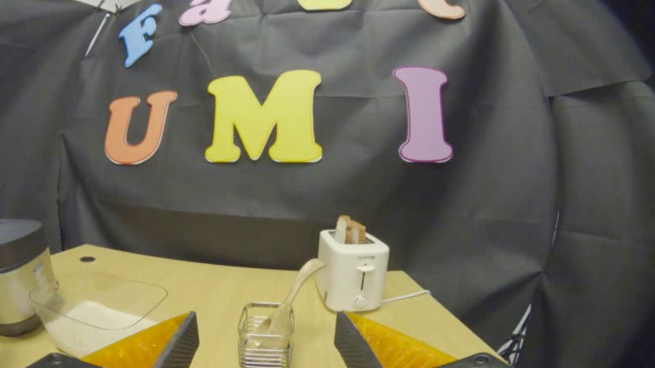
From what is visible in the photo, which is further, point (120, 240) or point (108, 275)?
point (120, 240)

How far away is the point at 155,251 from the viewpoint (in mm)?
767

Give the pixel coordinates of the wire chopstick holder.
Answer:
(265, 345)

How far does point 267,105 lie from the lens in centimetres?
76.4

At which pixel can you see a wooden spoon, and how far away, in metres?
(297, 289), 0.368 metres

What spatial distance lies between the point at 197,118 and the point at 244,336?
0.754 m

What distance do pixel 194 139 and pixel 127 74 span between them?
0.539 meters

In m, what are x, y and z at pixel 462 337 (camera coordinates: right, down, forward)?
(0.270, 0.297, 0.398)

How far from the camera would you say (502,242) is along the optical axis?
67.0 centimetres

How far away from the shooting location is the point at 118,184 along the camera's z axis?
77.7 cm

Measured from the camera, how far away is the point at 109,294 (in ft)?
1.335

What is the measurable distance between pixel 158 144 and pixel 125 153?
14.8cm

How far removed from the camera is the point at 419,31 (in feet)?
2.340

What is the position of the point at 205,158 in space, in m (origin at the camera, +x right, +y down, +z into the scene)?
(-0.357, -0.093, 0.780)

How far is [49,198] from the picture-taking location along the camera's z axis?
72.0 cm

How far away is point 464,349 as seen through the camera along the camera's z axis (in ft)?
1.165

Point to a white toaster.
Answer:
(352, 272)

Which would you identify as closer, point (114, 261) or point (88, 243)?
point (114, 261)

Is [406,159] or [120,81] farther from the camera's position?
[120,81]

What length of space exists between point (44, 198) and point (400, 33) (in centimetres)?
147.6
